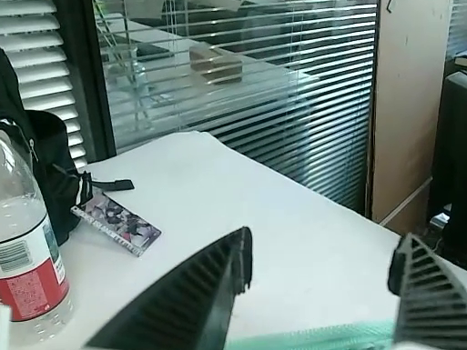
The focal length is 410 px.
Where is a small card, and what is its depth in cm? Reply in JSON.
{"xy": [119, 219], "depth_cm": 49.0}
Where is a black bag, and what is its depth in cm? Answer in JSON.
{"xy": [33, 156], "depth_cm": 40.1}
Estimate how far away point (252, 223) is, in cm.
54.3
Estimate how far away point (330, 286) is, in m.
0.455
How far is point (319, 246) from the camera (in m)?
0.509
